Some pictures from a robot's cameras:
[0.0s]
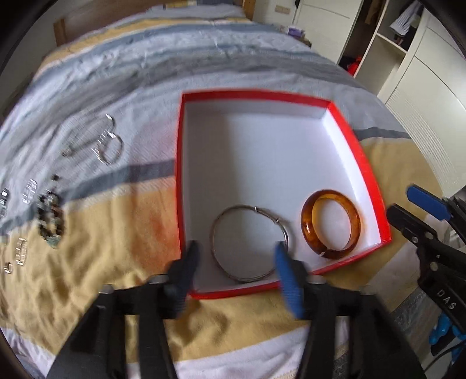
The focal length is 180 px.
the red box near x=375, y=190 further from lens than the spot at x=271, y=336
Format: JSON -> {"value": true}
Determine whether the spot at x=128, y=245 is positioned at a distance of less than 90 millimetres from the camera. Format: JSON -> {"value": false}
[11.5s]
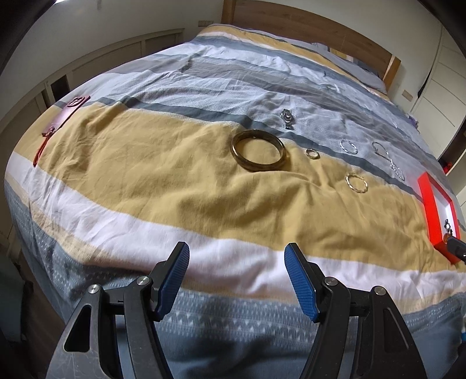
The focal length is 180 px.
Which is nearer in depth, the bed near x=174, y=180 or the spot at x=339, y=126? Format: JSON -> {"value": "bed near x=174, y=180"}
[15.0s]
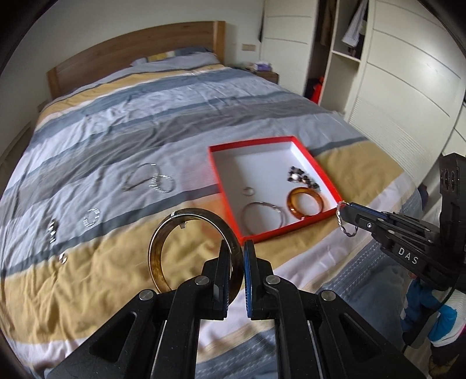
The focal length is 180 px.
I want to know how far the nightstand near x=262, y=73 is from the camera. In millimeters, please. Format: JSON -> {"value_mm": 1507}
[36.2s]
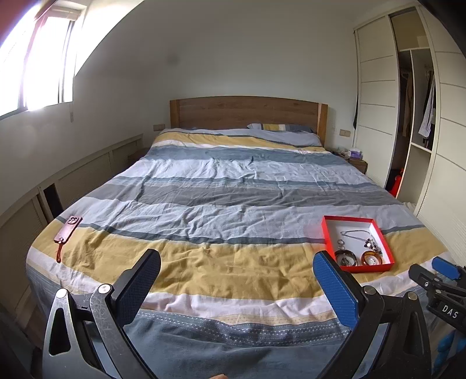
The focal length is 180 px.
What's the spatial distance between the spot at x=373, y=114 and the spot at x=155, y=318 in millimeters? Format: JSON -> {"value_mm": 2407}
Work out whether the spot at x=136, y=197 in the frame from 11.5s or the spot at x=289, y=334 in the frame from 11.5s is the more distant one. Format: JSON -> {"value": "spot at x=136, y=197 in the frame from 11.5s"}
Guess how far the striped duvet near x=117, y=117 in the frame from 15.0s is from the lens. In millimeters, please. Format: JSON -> {"value_mm": 561}
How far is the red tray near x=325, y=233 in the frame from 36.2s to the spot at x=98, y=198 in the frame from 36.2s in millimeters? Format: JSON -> {"value_mm": 927}
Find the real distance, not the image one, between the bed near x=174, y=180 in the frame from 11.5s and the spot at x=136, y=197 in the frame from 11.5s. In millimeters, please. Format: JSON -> {"value_mm": 48}
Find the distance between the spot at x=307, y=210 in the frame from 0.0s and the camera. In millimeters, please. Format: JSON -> {"value_mm": 168}
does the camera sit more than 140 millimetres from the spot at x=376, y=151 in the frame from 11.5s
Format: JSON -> {"value": true}
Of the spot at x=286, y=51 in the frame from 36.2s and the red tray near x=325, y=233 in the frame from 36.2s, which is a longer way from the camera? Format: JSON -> {"value": "spot at x=286, y=51 in the frame from 36.2s"}
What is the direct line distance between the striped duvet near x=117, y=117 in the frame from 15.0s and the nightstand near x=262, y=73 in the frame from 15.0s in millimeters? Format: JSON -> {"value_mm": 1540}
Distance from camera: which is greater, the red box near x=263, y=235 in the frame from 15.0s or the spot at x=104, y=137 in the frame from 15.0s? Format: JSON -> {"value": "spot at x=104, y=137 in the frame from 15.0s"}
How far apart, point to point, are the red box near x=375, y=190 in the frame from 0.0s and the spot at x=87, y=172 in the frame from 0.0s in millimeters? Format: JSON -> {"value_mm": 337}
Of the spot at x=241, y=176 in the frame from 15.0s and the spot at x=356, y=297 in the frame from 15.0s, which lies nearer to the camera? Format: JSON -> {"value": "spot at x=356, y=297 in the frame from 15.0s"}
